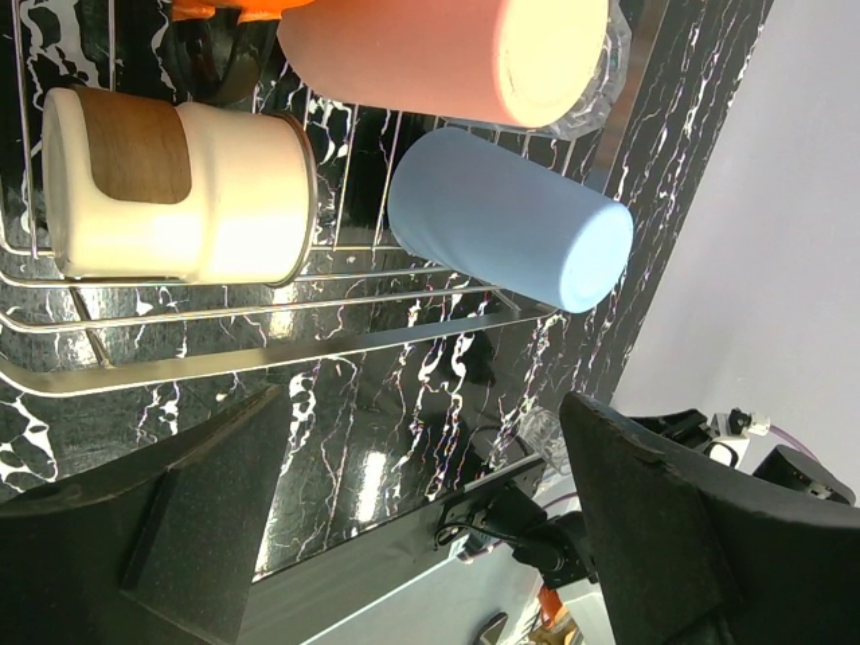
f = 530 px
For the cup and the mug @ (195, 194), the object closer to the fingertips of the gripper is the mug.
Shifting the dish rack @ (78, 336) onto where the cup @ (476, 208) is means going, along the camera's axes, 21 centimeters right, 7 centimeters up and 2 centimeters forward.
